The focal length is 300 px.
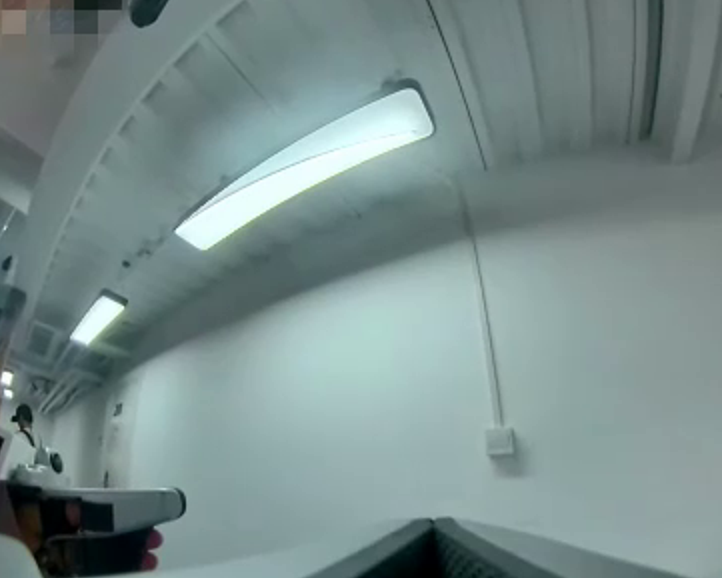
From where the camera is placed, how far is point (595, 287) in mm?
903

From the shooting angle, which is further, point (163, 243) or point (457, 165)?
point (163, 243)

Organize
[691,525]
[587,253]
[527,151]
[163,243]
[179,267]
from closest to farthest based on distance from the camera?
[691,525]
[587,253]
[527,151]
[163,243]
[179,267]

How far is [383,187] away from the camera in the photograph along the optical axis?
1689 mm

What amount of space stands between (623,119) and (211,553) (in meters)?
3.087

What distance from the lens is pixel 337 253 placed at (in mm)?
1760

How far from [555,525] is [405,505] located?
1.691 feet

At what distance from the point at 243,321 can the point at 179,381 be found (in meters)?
0.806

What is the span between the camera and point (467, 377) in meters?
0.992

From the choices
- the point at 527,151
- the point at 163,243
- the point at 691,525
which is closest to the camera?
the point at 691,525

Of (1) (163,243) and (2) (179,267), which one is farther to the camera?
(2) (179,267)

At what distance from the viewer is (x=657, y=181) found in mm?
973

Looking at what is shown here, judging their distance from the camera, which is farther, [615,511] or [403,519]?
[403,519]

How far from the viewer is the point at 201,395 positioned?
1.898 m

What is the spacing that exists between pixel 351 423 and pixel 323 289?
0.759m

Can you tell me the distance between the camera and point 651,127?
41.92 inches

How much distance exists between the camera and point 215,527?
1294 mm

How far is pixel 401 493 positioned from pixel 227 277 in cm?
207.9

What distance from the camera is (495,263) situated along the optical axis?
3.881 feet

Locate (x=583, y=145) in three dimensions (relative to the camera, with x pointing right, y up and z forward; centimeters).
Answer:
(105.5, 80.2, 126.9)

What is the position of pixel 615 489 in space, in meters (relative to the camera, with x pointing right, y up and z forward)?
(0.728, -0.551, 0.543)

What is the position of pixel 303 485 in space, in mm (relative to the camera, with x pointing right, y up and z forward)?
(-286, -816, 1130)

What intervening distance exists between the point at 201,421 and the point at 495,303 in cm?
187.1
